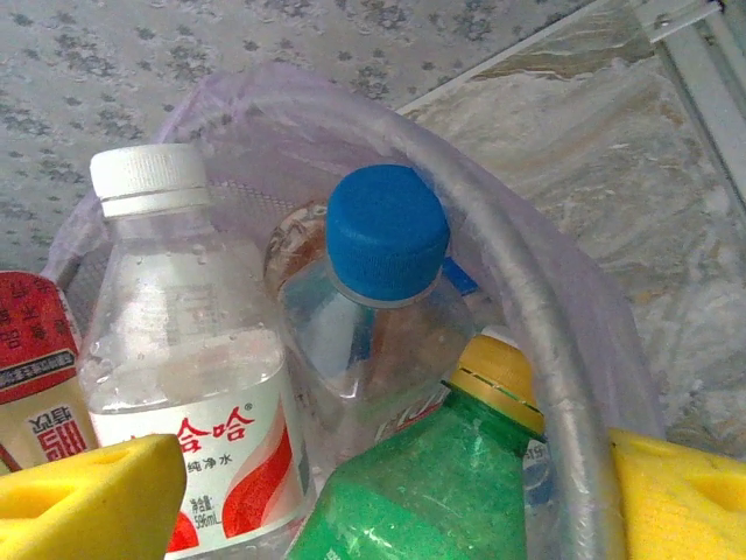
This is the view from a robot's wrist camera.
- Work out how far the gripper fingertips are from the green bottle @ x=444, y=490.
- 0.9 inches
